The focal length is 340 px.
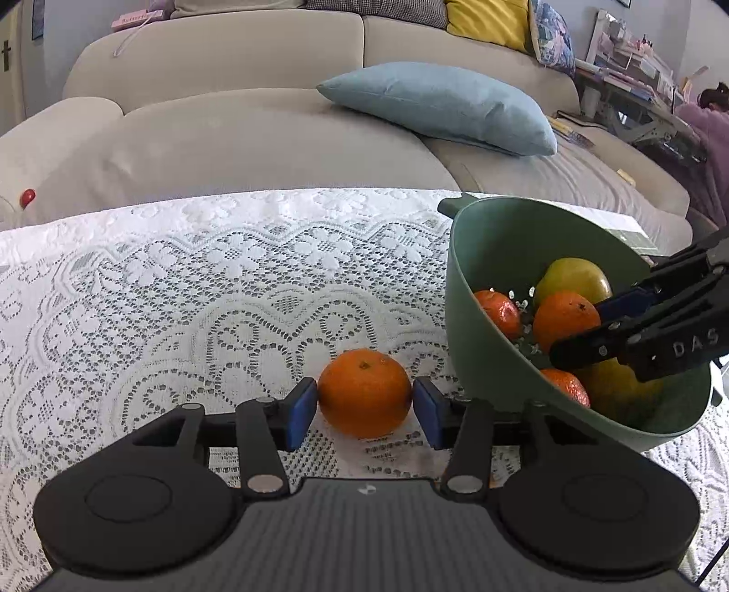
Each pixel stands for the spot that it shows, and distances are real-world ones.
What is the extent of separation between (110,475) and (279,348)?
0.16 metres

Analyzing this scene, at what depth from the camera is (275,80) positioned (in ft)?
2.67

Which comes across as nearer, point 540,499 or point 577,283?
point 540,499

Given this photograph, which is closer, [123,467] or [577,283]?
[123,467]

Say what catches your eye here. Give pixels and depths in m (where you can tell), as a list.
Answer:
- lace tablecloth [182, 296]
- green bowl [483, 346]: 0.135 m
- mandarin [365, 393]: 0.136 m

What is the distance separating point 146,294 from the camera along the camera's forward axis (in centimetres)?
22.1

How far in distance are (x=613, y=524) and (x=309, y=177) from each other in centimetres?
41.3

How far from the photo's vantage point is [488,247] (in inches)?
9.15

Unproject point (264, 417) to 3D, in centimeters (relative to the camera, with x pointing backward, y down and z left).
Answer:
(-9.2, 3.3, 3.0)

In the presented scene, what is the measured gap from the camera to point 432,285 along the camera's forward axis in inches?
10.52

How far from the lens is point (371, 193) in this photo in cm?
36.8

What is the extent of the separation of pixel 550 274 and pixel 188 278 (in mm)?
271

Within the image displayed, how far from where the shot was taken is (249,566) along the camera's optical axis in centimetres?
3.9

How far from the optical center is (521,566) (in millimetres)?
37

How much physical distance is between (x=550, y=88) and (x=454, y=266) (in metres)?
1.42

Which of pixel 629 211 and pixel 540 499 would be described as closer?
pixel 540 499

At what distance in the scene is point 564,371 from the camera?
0.17 metres

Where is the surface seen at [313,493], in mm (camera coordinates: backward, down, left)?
(-57, 36, 10)
